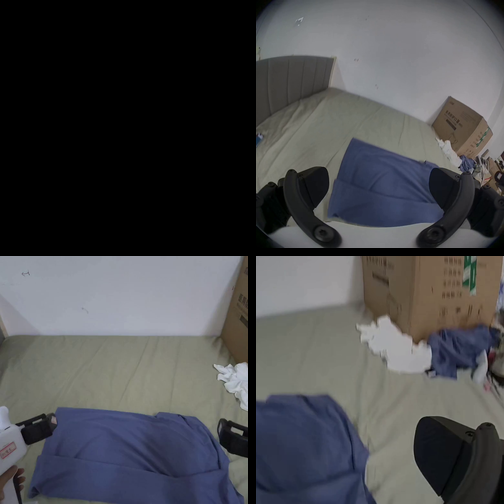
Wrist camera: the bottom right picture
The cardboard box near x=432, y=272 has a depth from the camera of 52 cm.
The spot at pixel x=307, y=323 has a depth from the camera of 82 cm.
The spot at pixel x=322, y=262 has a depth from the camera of 84 cm.
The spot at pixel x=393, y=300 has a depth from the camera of 71 cm.
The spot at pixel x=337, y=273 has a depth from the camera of 93 cm.
